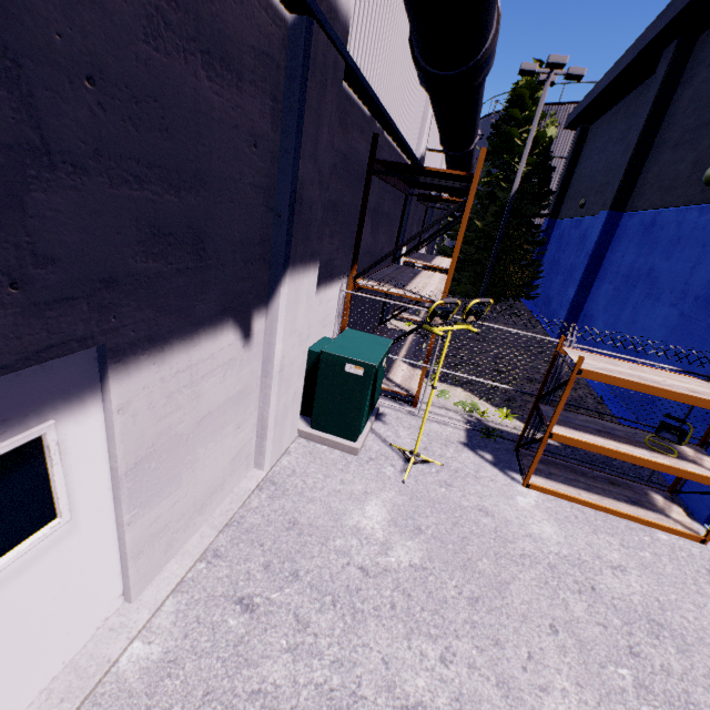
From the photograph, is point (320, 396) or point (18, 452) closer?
point (18, 452)

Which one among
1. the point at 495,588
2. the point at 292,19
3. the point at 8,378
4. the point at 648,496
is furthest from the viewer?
the point at 648,496

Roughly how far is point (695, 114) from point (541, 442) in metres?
11.2

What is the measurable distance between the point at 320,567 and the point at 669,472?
4.95 metres

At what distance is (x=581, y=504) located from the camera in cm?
547

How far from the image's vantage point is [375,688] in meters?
2.93

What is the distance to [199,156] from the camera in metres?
2.54

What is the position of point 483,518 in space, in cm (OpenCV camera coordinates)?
(176, 225, 488)

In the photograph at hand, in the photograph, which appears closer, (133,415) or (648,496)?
(133,415)

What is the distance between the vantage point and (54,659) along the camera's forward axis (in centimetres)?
258

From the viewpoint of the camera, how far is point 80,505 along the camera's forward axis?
8.00 feet

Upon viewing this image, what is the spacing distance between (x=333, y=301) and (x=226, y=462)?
134 inches

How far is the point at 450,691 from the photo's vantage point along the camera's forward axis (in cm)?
300

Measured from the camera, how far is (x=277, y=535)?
4.09 metres

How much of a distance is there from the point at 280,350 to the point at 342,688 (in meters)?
3.20

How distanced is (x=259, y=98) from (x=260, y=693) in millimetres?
4823

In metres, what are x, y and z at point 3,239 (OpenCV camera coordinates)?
(-1.56, -0.52, 1.58)

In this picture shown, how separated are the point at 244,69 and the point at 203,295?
69.9 inches

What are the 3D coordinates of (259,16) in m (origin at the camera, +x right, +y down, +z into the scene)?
(-0.74, -2.62, 2.74)

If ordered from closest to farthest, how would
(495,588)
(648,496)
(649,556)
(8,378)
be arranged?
(8,378), (495,588), (649,556), (648,496)

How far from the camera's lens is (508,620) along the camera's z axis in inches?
143

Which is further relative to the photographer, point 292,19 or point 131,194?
point 292,19

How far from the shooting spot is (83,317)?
79.7 inches
